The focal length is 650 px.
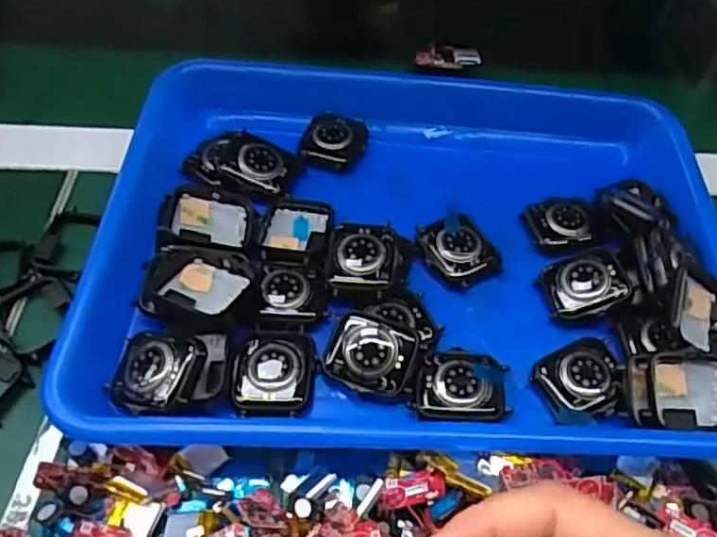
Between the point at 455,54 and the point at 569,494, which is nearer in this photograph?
the point at 569,494

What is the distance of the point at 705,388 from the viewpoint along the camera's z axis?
0.963 ft

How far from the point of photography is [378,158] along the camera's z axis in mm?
400

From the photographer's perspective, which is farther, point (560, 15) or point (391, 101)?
point (560, 15)

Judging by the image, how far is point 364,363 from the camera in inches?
11.84

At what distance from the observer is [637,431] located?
287 millimetres

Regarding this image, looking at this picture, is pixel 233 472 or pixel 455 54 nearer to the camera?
pixel 233 472

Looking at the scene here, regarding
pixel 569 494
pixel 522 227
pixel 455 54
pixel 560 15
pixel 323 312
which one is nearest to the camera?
pixel 569 494

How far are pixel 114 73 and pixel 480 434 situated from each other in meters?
0.433

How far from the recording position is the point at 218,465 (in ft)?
0.965

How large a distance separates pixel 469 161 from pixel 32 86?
1.104ft

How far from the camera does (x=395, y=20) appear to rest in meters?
1.164

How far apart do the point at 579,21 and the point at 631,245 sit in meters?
2.153

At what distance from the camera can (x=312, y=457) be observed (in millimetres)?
297

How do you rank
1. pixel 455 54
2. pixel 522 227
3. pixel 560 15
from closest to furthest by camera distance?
1. pixel 522 227
2. pixel 455 54
3. pixel 560 15

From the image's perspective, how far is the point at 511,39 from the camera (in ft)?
7.551

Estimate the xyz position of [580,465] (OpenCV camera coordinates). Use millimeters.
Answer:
(102, 90, 289)

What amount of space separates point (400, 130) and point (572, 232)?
0.131 metres

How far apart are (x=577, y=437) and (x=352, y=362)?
10.9cm

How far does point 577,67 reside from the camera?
230.3cm

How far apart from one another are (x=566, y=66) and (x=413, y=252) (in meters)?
2.216

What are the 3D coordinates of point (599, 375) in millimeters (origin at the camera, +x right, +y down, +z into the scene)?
(115, 51, 301)

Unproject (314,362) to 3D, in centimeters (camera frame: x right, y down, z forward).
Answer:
(-2.1, 4.5, 31.2)
